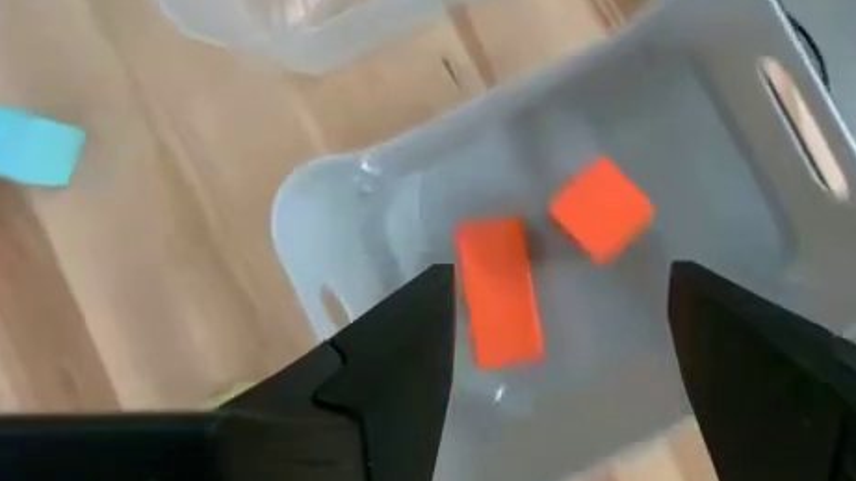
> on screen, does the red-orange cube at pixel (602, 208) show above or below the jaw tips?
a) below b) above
b
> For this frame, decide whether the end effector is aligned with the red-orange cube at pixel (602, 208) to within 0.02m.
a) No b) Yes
a
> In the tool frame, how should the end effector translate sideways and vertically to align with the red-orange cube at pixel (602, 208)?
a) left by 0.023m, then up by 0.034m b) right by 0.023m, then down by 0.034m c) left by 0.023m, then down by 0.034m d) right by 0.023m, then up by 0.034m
b
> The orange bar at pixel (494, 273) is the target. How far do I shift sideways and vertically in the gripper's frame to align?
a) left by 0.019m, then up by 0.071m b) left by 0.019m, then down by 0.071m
b
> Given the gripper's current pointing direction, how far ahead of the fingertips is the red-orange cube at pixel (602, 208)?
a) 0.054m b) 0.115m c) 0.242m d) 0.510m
b
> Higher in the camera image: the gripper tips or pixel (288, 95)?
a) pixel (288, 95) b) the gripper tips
a
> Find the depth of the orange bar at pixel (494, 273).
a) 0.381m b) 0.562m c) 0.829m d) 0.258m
d
